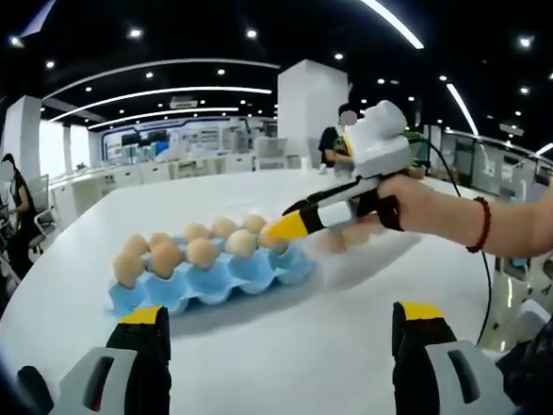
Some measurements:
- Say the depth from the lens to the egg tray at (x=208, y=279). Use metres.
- I'd estimate 0.199 m.
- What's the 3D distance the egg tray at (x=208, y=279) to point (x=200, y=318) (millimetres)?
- It comes to 45 mm.
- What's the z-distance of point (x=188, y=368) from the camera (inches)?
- Its depth is about 4.5 in.
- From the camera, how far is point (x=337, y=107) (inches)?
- Roughly 137.5 in.
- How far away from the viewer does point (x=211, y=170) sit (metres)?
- It's 3.095 m away.
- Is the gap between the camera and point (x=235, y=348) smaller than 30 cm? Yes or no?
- Yes
